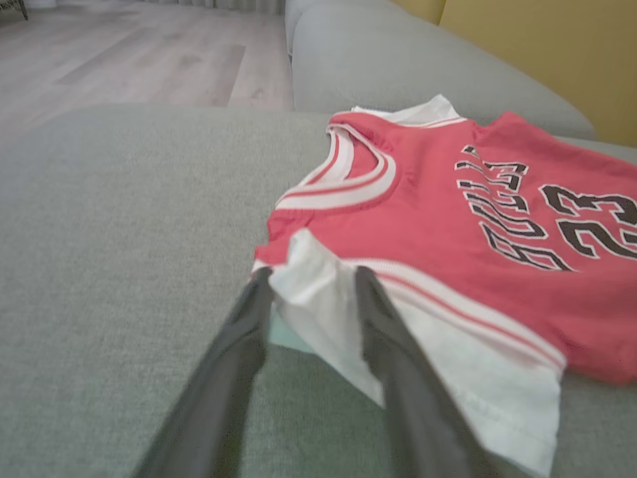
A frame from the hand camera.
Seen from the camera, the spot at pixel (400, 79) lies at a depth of 60.5 cm.
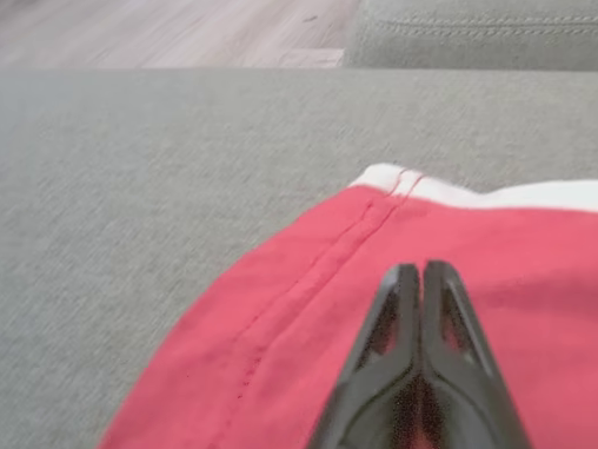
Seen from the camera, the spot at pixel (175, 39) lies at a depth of 144.3 cm.
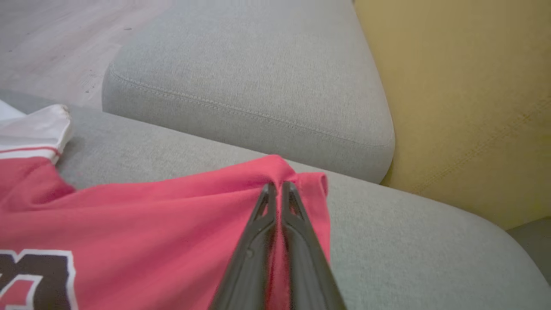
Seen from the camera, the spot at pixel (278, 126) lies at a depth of 36.6 cm.
